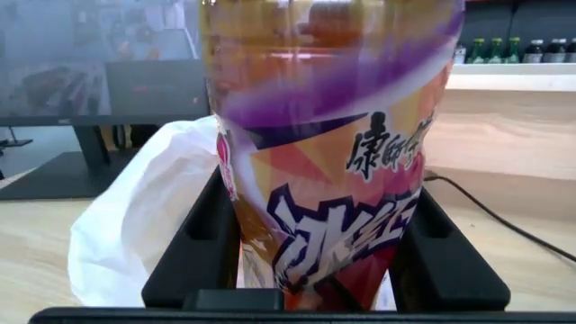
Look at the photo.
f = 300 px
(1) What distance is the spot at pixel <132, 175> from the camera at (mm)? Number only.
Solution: 248
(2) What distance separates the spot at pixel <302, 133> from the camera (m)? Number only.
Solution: 0.062
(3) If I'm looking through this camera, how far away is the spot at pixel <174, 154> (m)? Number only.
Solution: 0.304
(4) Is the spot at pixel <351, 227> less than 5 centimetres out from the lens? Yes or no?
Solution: No
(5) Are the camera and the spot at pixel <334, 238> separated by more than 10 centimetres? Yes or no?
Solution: No
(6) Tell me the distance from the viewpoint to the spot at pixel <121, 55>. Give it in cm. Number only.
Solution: 49.7
